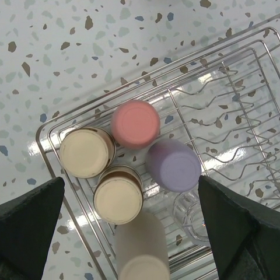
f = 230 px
Need depth of the point at <270, 44> from the camera. In cm, please. Reply in plain English. The point at <270, 44> appears at a camera distance of 42.7 centimeters.
distance camera the lavender cup at <174, 165>
In cm, please. Reply in plain English. Looking through the camera, the lavender cup at <174, 165> is about 28.0 centimeters away.
I want to know how far the red-pink cup at <135, 123> is from the camera. In cm, please. Reply in plain English. The distance between the camera and the red-pink cup at <135, 123> comes out to 27.7 centimeters.
Tell me how far into the scene the tall tan cup at <142, 250> sits, measured from the camera. In cm, please. Reply in plain English. Relative to the camera, the tall tan cup at <142, 250> sits at a depth of 26.7 centimeters.
Compare the point at <259, 227> with the point at <186, 59>: which one is closer to the camera? Reply in plain English. Between the point at <259, 227> and the point at <186, 59>, the one closer to the camera is the point at <259, 227>.
Range to the point at <133, 265>, in cm? Reply in plain English. The point at <133, 265> sits 25.6 centimeters from the camera.
What's the straight distance from the point at <270, 44> over to the red-pink cup at <135, 123>, in cm? Reply in plain English. From the point at <270, 44> to the red-pink cup at <135, 123> it is 33.7 centimeters.
